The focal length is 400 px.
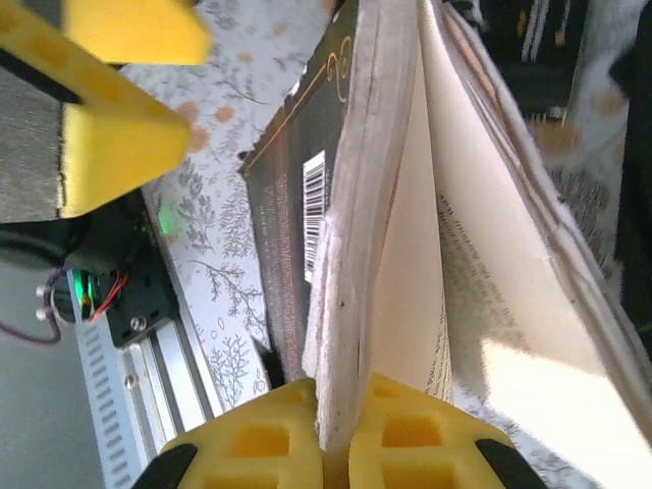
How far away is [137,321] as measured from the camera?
352 mm

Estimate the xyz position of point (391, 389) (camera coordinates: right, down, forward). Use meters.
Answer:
(0.013, 0.030, 0.081)

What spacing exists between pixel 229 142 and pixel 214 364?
210mm

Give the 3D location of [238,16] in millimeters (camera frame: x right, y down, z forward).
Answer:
(-101, -256, 443)

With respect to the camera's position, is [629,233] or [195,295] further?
[195,295]

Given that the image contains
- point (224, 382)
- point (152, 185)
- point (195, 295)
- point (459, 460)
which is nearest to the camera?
point (459, 460)

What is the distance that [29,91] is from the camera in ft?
0.266

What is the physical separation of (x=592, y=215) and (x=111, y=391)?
1.355ft

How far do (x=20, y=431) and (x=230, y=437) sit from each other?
453 millimetres

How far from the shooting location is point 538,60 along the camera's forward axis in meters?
0.285

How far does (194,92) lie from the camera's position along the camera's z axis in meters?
0.434

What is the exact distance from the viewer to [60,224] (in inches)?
11.60

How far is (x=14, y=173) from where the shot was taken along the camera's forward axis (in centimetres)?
9.3

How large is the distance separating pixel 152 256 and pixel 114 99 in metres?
0.303

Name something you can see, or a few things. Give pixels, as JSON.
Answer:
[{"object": "black-covered book", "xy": [291, 205]}]

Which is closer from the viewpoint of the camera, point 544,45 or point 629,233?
point 629,233

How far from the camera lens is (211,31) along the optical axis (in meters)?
0.453

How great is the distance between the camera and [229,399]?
314mm
